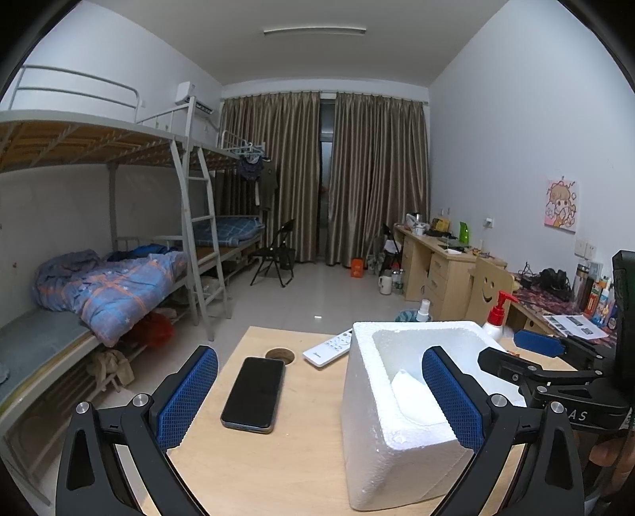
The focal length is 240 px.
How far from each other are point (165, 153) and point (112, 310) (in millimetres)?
1539

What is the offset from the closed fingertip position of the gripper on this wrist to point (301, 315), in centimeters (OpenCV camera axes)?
(-15.8, 31.9, 202.9)

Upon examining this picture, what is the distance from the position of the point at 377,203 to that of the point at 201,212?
2.602 meters

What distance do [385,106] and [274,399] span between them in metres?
3.912

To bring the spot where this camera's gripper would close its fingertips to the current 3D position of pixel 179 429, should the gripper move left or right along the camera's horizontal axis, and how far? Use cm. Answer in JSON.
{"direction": "left", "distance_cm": 5.1}

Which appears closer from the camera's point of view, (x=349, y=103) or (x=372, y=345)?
(x=372, y=345)

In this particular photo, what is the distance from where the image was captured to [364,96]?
2.908 metres

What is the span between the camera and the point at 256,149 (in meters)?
2.656

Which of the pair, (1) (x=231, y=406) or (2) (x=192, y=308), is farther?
(2) (x=192, y=308)

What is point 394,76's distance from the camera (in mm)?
2642

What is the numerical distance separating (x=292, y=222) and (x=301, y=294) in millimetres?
818

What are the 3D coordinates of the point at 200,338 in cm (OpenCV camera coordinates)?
(-89.0, 47.1, 164.4)

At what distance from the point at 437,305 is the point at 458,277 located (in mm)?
291

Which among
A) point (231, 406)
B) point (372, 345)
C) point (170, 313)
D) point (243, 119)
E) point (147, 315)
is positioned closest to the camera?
point (372, 345)

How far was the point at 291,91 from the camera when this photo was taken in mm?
2977

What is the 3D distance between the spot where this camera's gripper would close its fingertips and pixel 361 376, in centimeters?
11.0

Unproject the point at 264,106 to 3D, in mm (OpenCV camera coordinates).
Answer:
(-856, -2634, 3069)

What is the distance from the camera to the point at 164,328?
139.7cm

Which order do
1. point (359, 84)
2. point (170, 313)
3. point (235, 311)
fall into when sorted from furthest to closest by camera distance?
point (359, 84) → point (235, 311) → point (170, 313)

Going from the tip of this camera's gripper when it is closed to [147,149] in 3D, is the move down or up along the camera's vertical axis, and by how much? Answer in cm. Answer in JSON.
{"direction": "up", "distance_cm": 102.2}

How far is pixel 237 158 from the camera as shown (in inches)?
92.90

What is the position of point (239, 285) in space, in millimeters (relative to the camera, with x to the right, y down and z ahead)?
(-923, 115, 2735)

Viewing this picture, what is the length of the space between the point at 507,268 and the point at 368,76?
3.359 meters

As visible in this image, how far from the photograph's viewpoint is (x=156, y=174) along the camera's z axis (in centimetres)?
218.7

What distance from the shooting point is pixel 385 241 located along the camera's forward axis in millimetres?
3108

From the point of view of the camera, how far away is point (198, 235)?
8.884 feet
